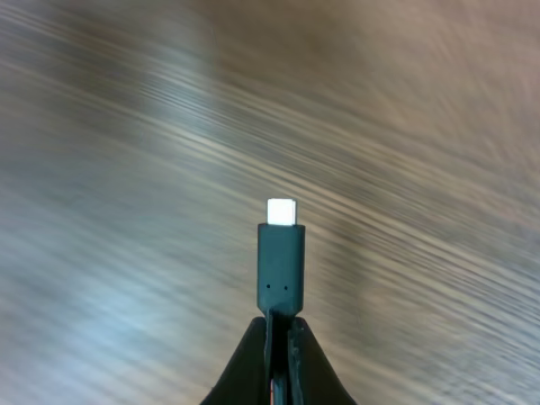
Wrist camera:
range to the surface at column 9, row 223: 15 cm
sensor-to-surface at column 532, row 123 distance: 11 cm
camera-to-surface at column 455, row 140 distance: 11 cm
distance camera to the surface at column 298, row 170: 12 cm
